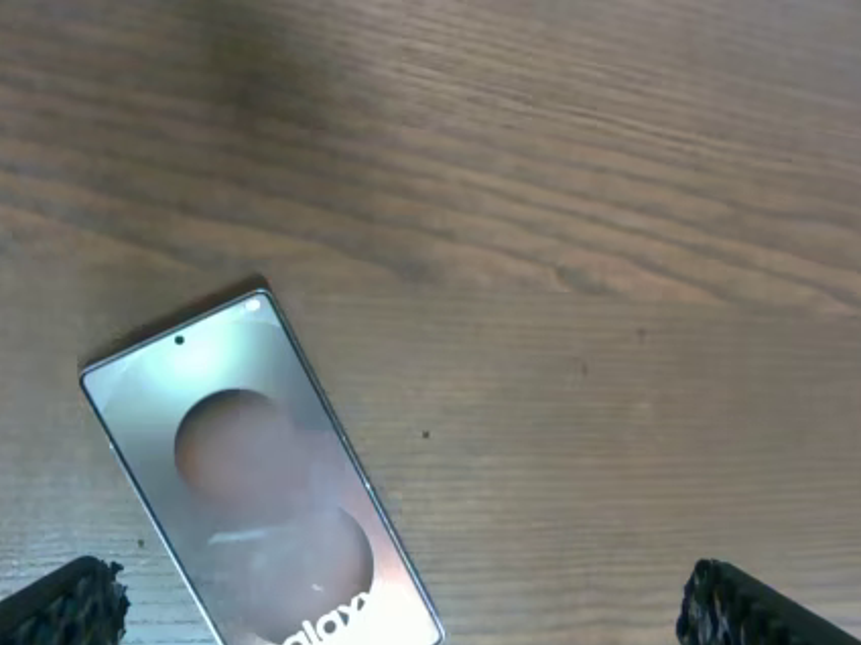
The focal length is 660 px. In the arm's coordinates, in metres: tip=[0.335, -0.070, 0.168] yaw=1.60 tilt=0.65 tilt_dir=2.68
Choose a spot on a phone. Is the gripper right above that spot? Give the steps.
Phone: at (228, 443)
Where the gripper would land: (252, 495)
Gap right in the image ≈ -0.010 m
Gap up in the image ≈ 0.021 m
Image right, in the arm's axes = (cos(yaw), sin(yaw)) = (cos(1.60), sin(1.60)) = (-0.029, 1.000)
Image up, in the arm's axes = (-sin(yaw), cos(yaw)) = (-1.000, -0.029)
Move = gap right × image right + gap up × image up = -0.010 × (-0.029, 1.000) + 0.021 × (-1.000, -0.029) = (-0.021, -0.011) m
Target = tip + move = (0.335, -0.070) + (-0.021, -0.011) = (0.314, -0.081) m
Length of the move = √((-0.021)² + (-0.011)²) = 0.024 m
Lined up (within 0.02 m)? 0.024 ≥ 0.02, so no
